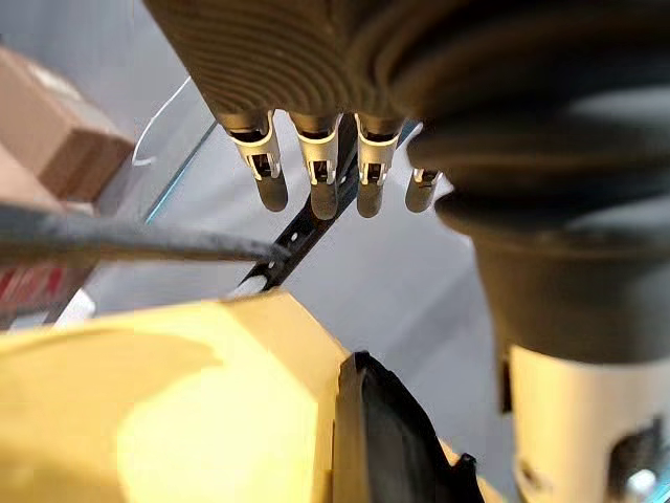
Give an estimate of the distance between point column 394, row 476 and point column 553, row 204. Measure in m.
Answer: The distance from point column 394, row 476 to point column 553, row 204 is 0.089 m.
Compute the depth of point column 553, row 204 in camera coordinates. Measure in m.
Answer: In camera coordinates, point column 553, row 204 has a depth of 0.039 m.
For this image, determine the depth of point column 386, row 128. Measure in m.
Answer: The camera is separated from point column 386, row 128 by 0.101 m.
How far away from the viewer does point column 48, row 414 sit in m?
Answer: The camera is separated from point column 48, row 414 by 0.087 m.
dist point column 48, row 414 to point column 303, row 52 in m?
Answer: Point column 48, row 414 and point column 303, row 52 sit about 0.113 m from each other.
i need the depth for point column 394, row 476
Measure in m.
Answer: The depth at point column 394, row 476 is 0.093 m.
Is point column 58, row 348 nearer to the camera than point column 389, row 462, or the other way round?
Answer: Of point column 389, row 462 and point column 58, row 348, the lower depth value goes to point column 389, row 462.
